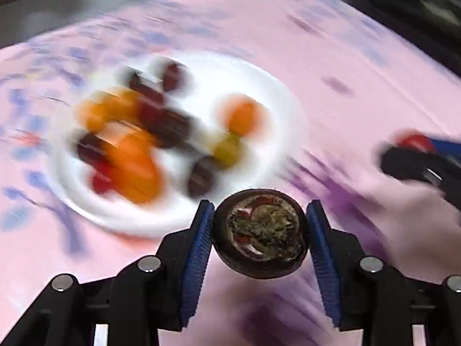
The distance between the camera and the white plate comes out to thirty-five centimetres.
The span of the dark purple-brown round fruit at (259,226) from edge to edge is three centimetres.
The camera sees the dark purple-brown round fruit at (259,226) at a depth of ten centimetres.
